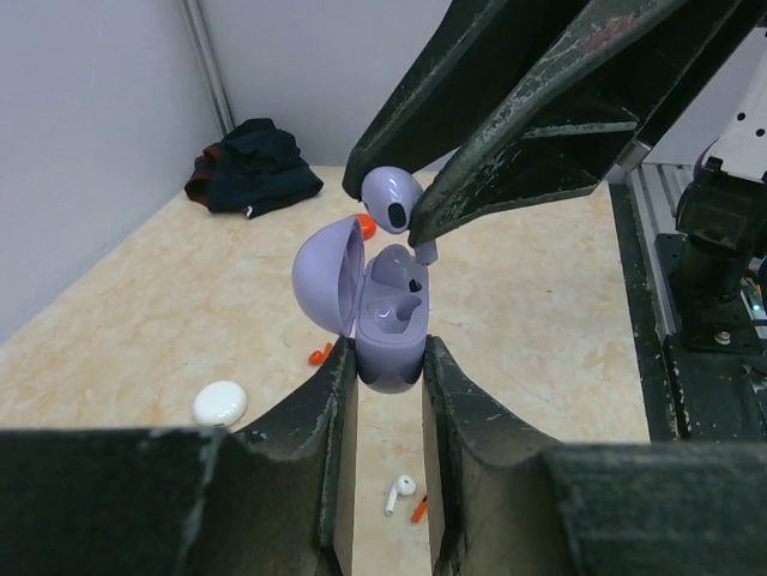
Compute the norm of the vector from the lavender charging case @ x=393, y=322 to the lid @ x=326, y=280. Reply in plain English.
My estimate is 2.2 centimeters.
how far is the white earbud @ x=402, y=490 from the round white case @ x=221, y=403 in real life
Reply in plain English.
I'd say 18.7 centimeters.
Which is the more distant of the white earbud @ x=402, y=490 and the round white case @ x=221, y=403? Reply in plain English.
The round white case is more distant.
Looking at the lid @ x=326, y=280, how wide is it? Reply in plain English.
2.1 centimeters wide.
